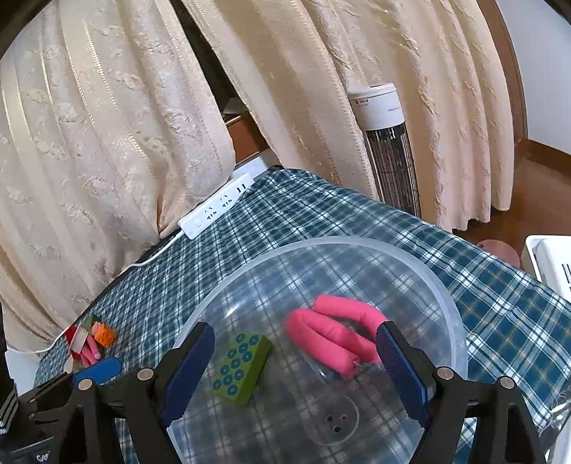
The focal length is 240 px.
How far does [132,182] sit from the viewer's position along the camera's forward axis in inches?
17.44

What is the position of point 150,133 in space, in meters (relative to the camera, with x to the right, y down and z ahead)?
(-0.311, -0.236, 0.461)

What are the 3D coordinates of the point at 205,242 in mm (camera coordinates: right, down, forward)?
(-147, 18, 426)

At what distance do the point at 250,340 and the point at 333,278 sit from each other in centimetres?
9.4

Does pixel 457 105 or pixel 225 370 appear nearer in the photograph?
pixel 225 370

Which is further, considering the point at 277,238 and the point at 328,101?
the point at 328,101

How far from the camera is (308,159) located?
588mm

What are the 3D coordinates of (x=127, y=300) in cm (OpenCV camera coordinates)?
(-33.3, 13.2, 40.7)

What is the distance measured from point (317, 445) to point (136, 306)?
395mm

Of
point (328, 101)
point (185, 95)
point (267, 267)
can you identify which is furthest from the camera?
point (328, 101)

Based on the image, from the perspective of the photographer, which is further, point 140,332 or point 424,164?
point 424,164

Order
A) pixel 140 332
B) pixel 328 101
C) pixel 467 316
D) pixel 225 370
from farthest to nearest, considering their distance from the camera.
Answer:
pixel 328 101 → pixel 140 332 → pixel 225 370 → pixel 467 316

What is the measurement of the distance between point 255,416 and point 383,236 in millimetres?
201

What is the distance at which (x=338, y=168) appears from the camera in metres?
0.545

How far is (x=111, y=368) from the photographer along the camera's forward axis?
0.150 metres

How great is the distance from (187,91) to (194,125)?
0.243 ft

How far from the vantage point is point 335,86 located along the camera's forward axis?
41.0 centimetres

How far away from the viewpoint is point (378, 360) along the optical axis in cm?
13.2

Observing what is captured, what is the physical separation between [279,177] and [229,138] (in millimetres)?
134

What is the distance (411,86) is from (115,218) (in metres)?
0.860

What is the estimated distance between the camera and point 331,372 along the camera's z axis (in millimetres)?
144

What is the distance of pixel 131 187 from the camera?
44.1 centimetres

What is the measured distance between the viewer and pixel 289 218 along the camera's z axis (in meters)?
0.349
